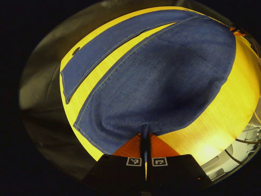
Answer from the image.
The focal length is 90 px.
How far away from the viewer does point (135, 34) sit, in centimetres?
~18.7 cm
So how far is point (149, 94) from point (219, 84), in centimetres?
~13.8 cm
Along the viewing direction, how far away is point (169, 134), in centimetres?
~12.1 cm
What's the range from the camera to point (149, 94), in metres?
~0.139 m
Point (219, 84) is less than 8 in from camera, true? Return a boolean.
true
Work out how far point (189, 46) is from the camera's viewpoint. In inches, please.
~4.8 in
